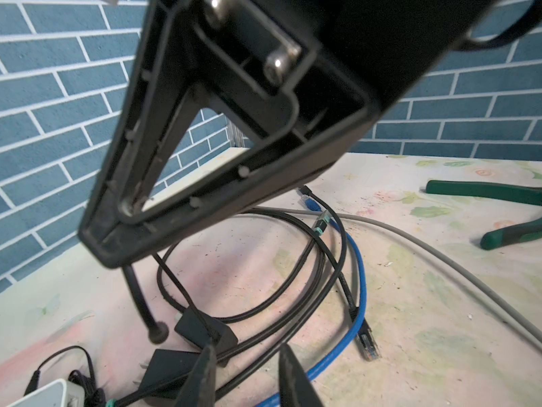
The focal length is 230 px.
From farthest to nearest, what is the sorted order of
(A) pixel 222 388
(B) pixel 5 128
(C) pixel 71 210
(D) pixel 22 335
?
(C) pixel 71 210
(B) pixel 5 128
(D) pixel 22 335
(A) pixel 222 388

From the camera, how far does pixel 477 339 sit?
210 mm

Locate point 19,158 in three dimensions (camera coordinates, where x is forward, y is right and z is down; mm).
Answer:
(328, -408, -70)

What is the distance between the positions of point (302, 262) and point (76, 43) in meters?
0.512

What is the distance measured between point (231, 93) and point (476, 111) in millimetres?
604

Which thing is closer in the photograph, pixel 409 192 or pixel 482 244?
pixel 482 244

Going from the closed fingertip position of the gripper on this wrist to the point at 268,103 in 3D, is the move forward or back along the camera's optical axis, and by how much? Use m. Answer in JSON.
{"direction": "back", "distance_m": 0.026}

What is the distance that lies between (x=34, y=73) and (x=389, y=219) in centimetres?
59.0

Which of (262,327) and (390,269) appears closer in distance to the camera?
(262,327)

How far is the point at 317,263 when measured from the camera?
0.296 meters

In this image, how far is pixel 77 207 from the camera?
1.333 feet

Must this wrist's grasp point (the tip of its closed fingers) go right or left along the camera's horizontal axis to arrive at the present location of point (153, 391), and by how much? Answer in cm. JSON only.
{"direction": "left", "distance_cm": 8.0}

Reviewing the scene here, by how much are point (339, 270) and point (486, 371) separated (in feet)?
0.412

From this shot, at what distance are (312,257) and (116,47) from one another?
0.520m

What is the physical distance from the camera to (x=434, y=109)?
0.528 metres

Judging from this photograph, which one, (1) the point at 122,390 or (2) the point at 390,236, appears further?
(2) the point at 390,236

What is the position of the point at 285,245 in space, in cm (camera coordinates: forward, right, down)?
(32.9, 1.8, 5.9)

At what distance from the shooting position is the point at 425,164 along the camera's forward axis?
48.3 centimetres

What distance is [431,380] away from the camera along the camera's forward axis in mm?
185

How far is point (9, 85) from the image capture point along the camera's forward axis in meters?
0.314

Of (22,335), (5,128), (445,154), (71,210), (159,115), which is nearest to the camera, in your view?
(159,115)

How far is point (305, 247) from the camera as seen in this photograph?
0.322 m

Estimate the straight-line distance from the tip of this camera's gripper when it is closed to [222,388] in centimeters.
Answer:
12.4

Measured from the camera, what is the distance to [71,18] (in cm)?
37.3

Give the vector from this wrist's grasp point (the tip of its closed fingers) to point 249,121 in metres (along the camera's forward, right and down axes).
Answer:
(-0.010, 0.004, -0.084)

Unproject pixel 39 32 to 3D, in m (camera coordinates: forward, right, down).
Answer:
(0.339, -0.364, -0.252)

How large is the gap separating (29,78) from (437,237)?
0.634 m
